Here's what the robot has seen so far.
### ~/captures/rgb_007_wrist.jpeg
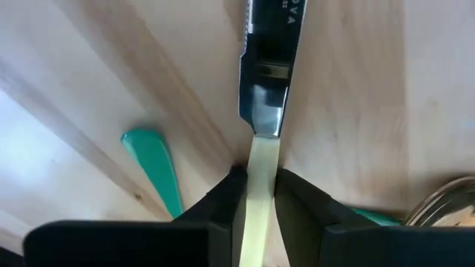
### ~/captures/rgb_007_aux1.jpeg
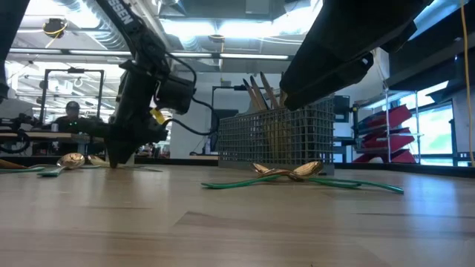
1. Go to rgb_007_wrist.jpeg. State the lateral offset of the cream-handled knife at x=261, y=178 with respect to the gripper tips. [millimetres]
left by 2
